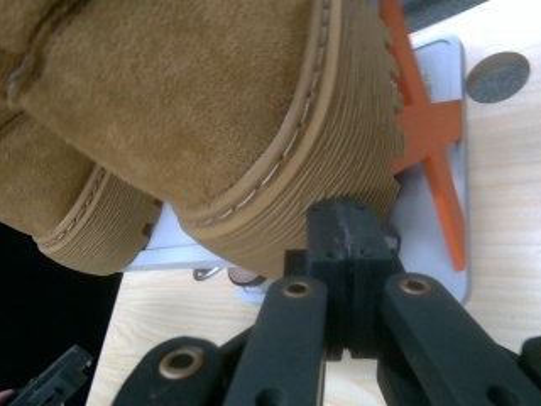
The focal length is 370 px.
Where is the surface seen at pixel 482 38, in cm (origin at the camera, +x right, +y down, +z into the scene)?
(18.8, -14.6, 30.9)

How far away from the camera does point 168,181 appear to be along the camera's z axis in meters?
0.139

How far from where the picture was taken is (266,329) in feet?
0.202

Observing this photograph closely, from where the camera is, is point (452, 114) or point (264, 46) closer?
point (264, 46)

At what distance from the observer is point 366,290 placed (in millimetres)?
80

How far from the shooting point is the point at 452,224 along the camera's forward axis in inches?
9.30

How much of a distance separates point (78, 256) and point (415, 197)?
24.5cm

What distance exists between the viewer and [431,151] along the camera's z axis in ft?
0.721

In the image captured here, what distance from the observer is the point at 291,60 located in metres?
0.116

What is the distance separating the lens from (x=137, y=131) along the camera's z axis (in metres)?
0.126

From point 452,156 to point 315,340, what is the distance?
0.272m

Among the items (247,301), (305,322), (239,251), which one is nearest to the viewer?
(305,322)

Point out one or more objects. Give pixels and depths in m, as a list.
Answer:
- small dark round disc (496,80): 0.288 m

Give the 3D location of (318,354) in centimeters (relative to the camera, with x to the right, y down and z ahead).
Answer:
(0.7, 2.3, 5.6)

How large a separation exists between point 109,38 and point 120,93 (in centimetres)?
1.6

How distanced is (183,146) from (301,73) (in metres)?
0.046

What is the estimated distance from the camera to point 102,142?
133mm
